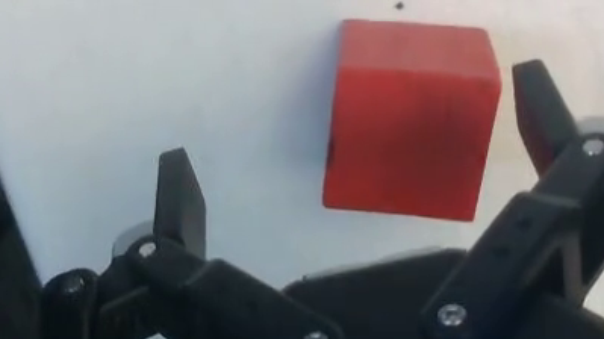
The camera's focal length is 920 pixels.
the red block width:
1.9 in
